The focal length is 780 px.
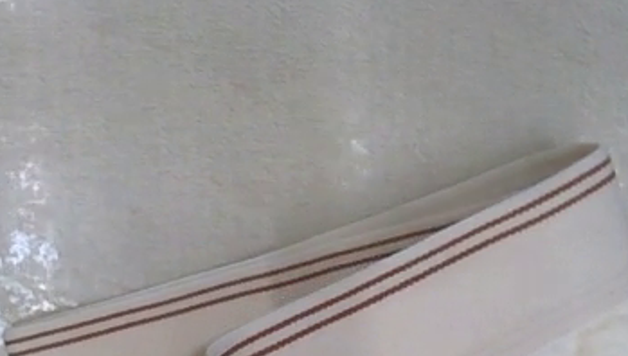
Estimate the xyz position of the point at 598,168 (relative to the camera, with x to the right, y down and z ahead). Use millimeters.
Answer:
(69, -2, 202)

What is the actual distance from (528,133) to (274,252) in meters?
0.07

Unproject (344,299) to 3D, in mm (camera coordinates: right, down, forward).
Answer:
(7, 29, 187)

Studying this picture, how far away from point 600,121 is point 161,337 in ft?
0.41

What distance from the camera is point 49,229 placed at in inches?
8.08

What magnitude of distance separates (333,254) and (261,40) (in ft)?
0.19

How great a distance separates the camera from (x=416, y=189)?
210 mm

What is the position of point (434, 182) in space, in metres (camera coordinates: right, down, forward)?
(0.031, 0.002, 0.210)

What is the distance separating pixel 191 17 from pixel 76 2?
0.099ft

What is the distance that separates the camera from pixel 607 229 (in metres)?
0.20

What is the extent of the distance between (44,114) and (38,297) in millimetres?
50

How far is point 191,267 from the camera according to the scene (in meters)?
0.21

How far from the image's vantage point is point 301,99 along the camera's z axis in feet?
0.68

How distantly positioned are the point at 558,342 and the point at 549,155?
4.8 cm

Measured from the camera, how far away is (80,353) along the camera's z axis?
0.20 metres

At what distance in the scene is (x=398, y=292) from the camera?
0.626ft

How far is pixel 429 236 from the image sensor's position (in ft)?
0.67

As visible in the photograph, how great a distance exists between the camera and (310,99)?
207 millimetres
